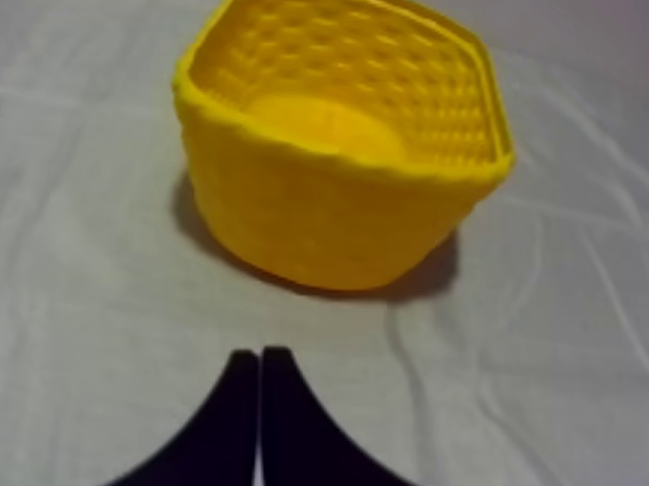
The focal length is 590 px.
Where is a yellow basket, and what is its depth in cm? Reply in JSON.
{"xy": [324, 185], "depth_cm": 26.5}
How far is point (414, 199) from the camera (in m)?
0.267
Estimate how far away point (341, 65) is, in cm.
44.3
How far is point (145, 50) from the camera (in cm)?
48.2
